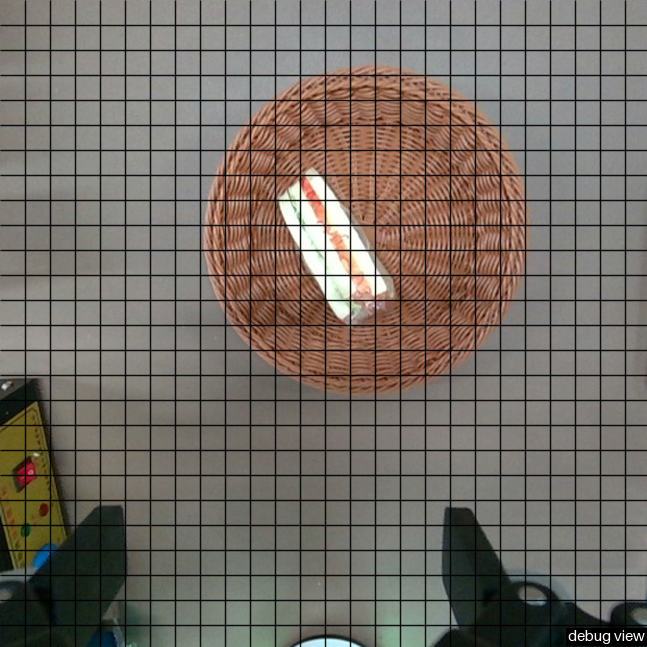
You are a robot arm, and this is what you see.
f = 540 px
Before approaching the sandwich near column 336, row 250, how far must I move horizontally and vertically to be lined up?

2.0 cm to the right, 7.9 cm up.

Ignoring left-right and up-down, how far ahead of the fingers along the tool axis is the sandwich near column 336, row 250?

30.2 cm.

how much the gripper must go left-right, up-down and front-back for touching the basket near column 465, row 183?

14.4 cm to the right, 14.3 cm up, 37.7 cm forward.

